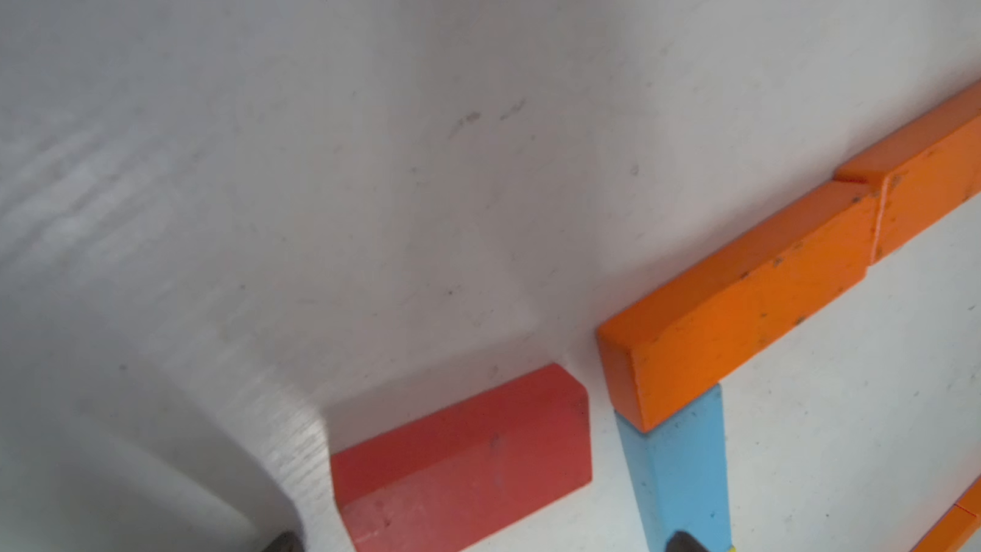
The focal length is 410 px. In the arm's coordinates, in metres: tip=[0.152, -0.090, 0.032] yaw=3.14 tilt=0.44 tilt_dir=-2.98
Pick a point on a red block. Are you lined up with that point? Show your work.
Red block: at (460, 472)
Spot straight below the gripper: (459, 528)
Offset right in the image ≈ 0.001 m
Offset up in the image ≈ 0.016 m
Image right, in the arm's axes = (cos(yaw), sin(yaw)) = (cos(3.14), sin(3.14)) = (-1.000, 0.002)
Image up, in the arm's axes = (-sin(yaw), cos(yaw)) = (-0.002, -1.000)
Move = offset right * image right + offset up * image up = 0.001 * (-1.000, 0.002) + 0.016 * (-0.002, -1.000) = (-0.001, -0.016) m
New position = tip + move = (0.152, -0.090) + (-0.001, -0.016) = (0.151, -0.106) m
Length of the move = sqrt((-0.001)^2 + (-0.016)^2) = 0.016 m
Lined up (within 0.02 m)? 0.016 < 0.02, so yes
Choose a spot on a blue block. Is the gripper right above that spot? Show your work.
Blue block: at (676, 457)
Spot straight below the gripper: (459, 528)
Offset right in the image ≈ 0.071 m
Offset up in the image ≈ -0.004 m
Image right, in the arm's axes = (cos(yaw), sin(yaw)) = (cos(3.14), sin(3.14)) = (-1.000, 0.002)
Image up, in the arm's axes = (-sin(yaw), cos(yaw)) = (-0.002, -1.000)
Move = offset right * image right + offset up * image up = 0.071 * (-1.000, 0.002) + (-0.004) * (-0.002, -1.000) = (-0.071, 0.004) m
New position = tip + move = (0.152, -0.090) + (-0.071, 0.004) = (0.081, -0.086) m
Length of the move = sqrt((-0.071)^2 + 0.004^2) = 0.071 m
Lined up (within 0.02 m)? 0.071 >= 0.02, so no
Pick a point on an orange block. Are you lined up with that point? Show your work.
Orange block: at (671, 345)
Spot straight below the gripper: (459, 528)
Offset right in the image ≈ 0.059 m
Offset up in the image ≈ 0.035 m
Image right, in the arm's axes = (cos(yaw), sin(yaw)) = (cos(3.14), sin(3.14)) = (-1.000, 0.002)
Image up, in the arm's axes = (-sin(yaw), cos(yaw)) = (-0.002, -1.000)
Move = offset right * image right + offset up * image up = 0.059 * (-1.000, 0.002) + 0.035 * (-0.002, -1.000) = (-0.059, -0.035) m
New position = tip + move = (0.152, -0.090) + (-0.059, -0.035) = (0.093, -0.125) m
Length of the move = sqrt((-0.059)^2 + (-0.035)^2) = 0.069 m
Lined up (within 0.02 m)? 0.069 >= 0.02, so no
